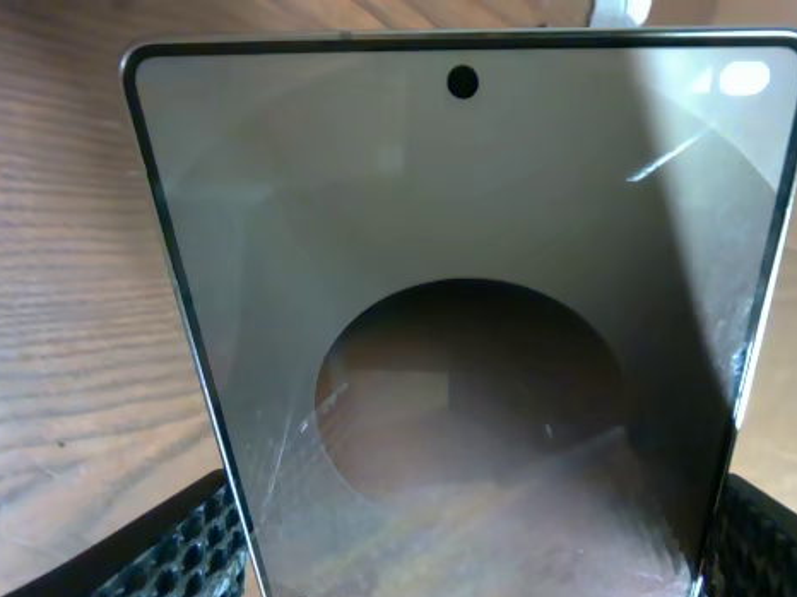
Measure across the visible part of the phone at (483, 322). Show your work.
True span ≈ 7.9 cm
Edge pixels: (185, 325), (764, 320)
Span in pixels = sqrt((764 - 185)^2 + (325 - 320)^2) = 579 px
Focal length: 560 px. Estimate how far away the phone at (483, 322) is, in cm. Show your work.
Distance from the camera = focal length * true span / span in pixels = 560 * 7.9 / 579 = 7.6 cm
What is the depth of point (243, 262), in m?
0.07
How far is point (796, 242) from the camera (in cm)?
79.2
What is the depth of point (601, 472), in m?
0.09
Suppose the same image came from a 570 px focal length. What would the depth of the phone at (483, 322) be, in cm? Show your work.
Distance from the camera = focal length * true span / span in pixels = 570 * 7.9 / 579 = 7.8 cm
